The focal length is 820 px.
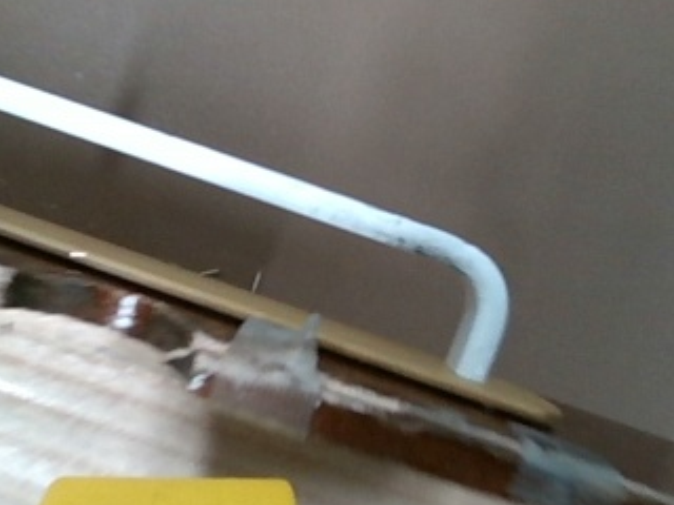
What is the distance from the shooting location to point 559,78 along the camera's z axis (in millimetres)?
337

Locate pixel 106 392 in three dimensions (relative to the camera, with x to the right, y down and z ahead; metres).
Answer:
(-0.064, 0.039, 0.220)

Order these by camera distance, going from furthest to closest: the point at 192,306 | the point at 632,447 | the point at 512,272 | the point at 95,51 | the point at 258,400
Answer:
1. the point at 512,272
2. the point at 95,51
3. the point at 632,447
4. the point at 192,306
5. the point at 258,400

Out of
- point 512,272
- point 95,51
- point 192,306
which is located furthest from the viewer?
point 512,272

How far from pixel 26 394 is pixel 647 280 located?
25.1 centimetres

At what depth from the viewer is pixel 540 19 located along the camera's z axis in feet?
1.09

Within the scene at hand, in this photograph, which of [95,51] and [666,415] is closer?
[95,51]

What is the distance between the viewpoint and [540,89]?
0.34 meters

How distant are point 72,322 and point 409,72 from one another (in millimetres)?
203

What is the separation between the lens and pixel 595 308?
0.35 metres

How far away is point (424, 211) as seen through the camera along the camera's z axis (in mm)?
342

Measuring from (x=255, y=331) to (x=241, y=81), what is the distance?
18.5 centimetres

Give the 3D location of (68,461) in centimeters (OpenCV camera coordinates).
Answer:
(-7.7, 6.0, 22.3)

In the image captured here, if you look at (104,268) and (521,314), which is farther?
(521,314)

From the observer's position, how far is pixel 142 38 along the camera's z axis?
0.33m

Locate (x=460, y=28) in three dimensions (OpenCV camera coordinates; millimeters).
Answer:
(47, -87, 332)

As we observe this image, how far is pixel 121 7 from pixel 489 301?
21.1 cm

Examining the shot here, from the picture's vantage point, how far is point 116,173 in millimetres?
333

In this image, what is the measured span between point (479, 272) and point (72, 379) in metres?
0.11

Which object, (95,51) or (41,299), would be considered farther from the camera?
(95,51)

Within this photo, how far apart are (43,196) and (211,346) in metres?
0.20

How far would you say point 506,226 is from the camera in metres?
0.34

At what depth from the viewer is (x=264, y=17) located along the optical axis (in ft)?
1.07
